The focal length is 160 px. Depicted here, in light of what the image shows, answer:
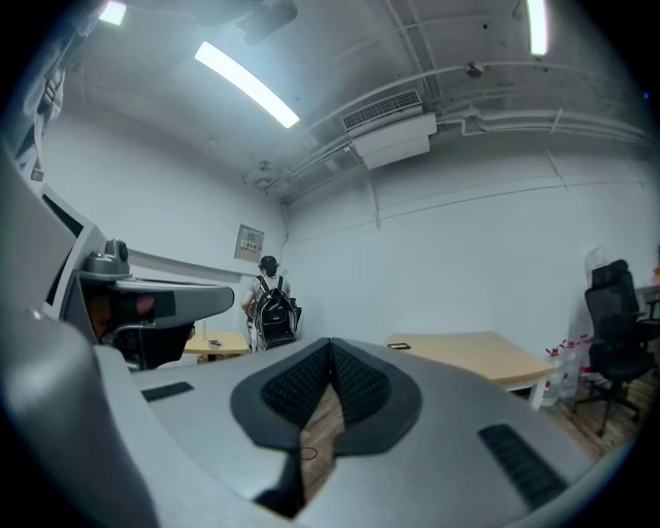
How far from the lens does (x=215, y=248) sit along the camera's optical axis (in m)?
1.552

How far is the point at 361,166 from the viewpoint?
169.1 centimetres

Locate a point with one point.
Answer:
[332, 341]

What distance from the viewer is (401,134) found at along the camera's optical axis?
1.098 metres

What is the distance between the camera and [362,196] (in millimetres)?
1744

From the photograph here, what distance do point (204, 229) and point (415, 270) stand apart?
2.257m

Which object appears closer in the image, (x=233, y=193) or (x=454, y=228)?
(x=454, y=228)

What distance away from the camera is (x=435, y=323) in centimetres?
116.9

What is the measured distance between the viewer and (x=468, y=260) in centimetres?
107.6

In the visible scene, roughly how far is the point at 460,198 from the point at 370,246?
39.71 inches

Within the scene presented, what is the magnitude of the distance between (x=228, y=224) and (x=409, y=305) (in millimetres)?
2216

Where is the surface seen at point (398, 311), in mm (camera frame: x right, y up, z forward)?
(624, -447, 1371)

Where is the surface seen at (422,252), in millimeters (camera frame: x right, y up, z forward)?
(828, 115, 1318)

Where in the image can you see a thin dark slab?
(397, 345)

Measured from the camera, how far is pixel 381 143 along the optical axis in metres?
1.229

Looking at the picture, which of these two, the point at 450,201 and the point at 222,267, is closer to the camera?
the point at 450,201

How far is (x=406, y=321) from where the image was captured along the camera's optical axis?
131.5 cm

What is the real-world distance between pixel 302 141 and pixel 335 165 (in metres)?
0.515

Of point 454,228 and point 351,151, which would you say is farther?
point 351,151
